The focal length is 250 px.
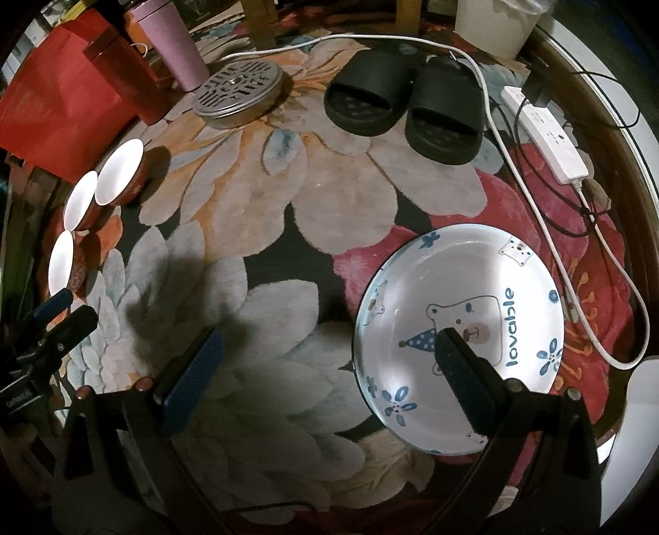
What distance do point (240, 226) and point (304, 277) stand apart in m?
0.090

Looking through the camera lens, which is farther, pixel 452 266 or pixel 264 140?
pixel 264 140

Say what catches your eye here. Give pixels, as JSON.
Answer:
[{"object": "plate", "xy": [457, 325]}]

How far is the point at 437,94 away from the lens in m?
0.227

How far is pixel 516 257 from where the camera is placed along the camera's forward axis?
17.5 cm

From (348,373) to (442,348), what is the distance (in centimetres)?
13.3

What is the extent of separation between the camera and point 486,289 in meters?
0.188

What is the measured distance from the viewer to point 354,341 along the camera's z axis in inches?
6.77

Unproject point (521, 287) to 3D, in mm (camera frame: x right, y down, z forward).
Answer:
(178, 23, 177)

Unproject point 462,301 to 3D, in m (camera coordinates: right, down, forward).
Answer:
(0.116, 0.034, 0.190)

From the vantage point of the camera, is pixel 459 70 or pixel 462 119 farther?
pixel 459 70

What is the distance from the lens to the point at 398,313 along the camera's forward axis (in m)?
0.192

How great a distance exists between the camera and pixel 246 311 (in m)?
0.237

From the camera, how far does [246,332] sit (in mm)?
233

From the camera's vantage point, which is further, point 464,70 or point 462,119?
point 464,70

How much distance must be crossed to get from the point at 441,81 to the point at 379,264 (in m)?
0.240

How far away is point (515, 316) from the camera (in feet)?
0.580

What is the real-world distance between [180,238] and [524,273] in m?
0.364
